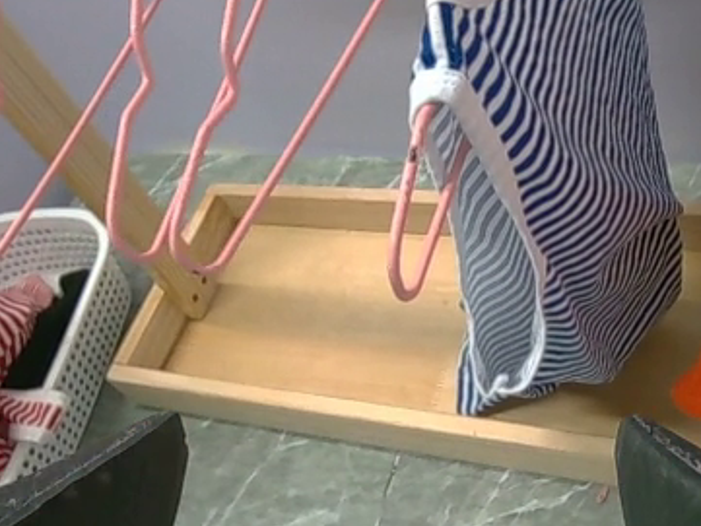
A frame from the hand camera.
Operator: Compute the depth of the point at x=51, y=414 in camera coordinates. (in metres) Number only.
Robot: 0.63
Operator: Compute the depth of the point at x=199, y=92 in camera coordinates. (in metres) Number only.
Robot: 0.88
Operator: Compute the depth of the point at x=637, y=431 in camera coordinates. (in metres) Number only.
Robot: 0.13
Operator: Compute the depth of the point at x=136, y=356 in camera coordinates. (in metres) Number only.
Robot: 0.72
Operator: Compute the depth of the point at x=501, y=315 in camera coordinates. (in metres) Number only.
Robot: 0.35
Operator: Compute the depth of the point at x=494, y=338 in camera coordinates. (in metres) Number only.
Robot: 0.35
